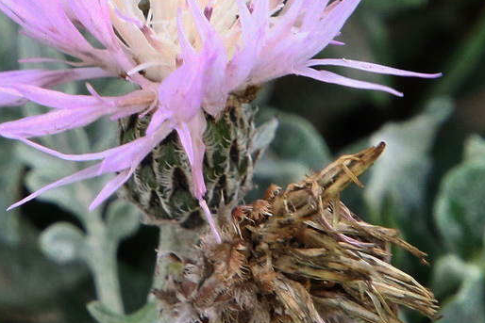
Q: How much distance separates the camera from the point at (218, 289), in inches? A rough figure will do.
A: 5
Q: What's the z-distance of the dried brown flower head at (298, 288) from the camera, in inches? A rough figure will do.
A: 5
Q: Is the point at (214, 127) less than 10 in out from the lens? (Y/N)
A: Y
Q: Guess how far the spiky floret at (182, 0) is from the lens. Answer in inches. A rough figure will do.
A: 5
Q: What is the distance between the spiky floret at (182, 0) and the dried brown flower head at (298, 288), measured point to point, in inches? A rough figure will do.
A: 1
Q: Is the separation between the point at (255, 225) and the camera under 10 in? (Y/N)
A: Y
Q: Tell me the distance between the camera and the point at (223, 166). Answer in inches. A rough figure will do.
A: 5
